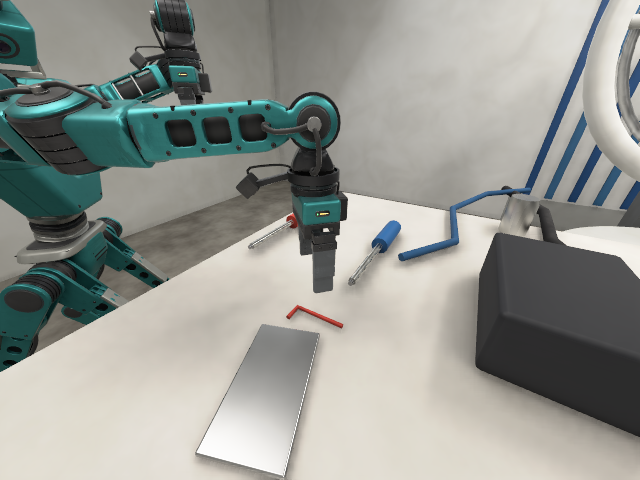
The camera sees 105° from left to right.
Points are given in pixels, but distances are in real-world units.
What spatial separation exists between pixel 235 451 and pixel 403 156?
3192 millimetres

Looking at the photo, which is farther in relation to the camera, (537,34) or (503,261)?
(537,34)

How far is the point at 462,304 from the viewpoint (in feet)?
1.52

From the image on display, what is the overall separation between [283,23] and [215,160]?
1.92 m

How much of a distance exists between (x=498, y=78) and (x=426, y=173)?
1.03 m

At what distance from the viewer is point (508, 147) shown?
2454 mm

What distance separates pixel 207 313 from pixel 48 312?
51.9cm

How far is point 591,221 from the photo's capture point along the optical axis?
2361mm

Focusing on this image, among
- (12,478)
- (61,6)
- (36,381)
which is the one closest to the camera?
(12,478)

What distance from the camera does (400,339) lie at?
15.51 inches

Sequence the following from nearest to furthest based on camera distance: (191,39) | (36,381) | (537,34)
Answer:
(36,381), (191,39), (537,34)

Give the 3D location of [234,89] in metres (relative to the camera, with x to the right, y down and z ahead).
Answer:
(-1.022, -1.799, 2.948)

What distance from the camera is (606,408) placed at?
11.02 inches

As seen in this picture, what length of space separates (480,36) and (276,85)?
2.42 meters

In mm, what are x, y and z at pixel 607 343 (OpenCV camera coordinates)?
(302, 109, 259)

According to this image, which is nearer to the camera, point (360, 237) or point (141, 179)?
point (360, 237)

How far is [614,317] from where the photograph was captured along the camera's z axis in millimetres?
291

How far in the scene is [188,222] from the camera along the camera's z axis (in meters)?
2.63

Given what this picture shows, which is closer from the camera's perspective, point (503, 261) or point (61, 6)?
point (503, 261)

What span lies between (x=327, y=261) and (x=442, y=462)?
0.25 m

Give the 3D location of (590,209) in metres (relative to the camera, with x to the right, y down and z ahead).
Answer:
(2.555, -0.288, 2.330)

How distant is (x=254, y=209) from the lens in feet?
9.74

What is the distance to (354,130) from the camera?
3162mm
